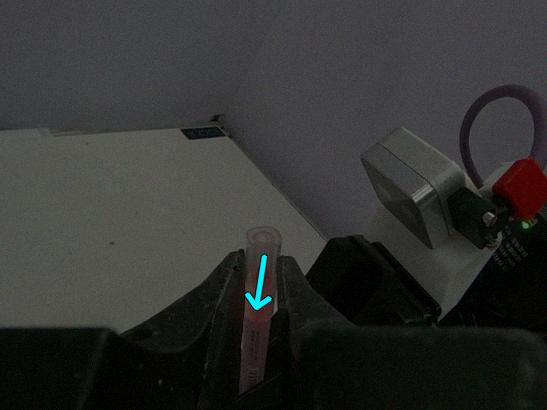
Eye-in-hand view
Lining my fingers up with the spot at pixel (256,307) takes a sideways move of 0.2cm left.
